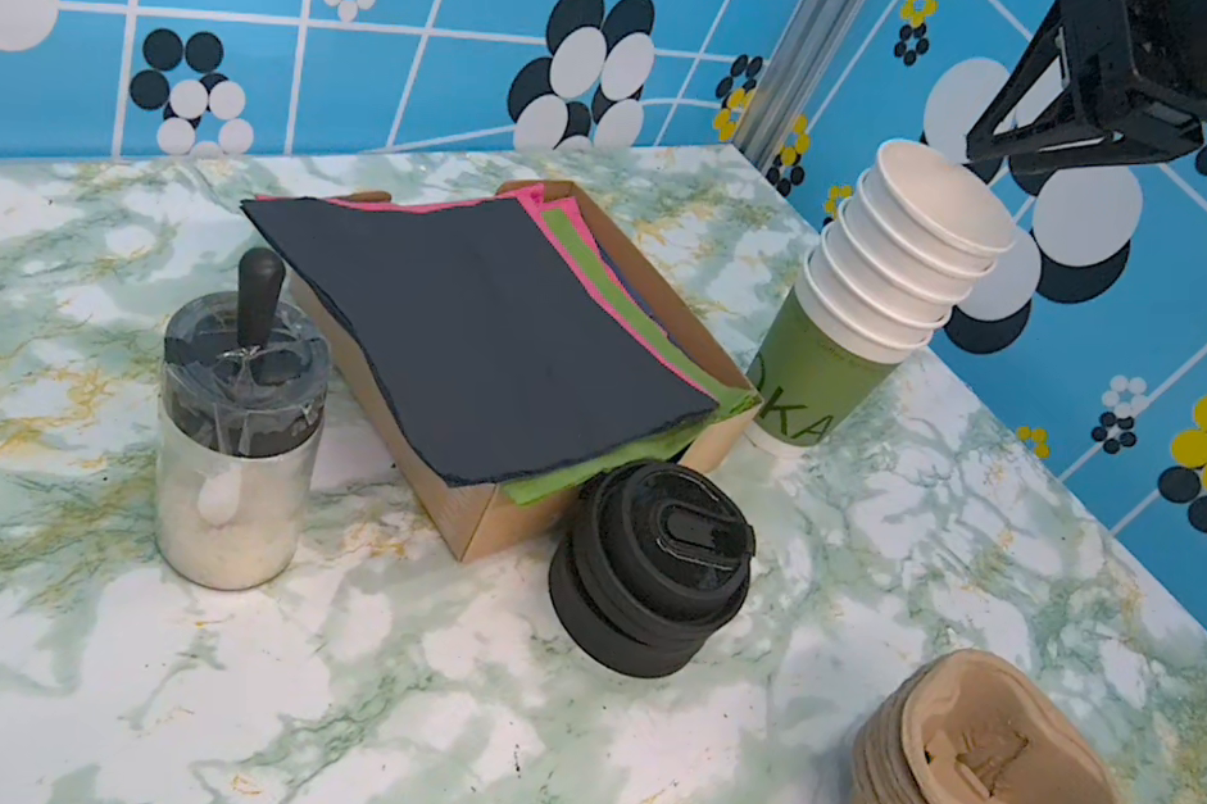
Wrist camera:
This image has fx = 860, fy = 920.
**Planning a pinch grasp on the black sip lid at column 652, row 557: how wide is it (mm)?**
roughly 90 mm

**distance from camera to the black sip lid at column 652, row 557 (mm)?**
roughly 399 mm

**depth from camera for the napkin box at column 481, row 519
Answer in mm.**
roughly 414 mm

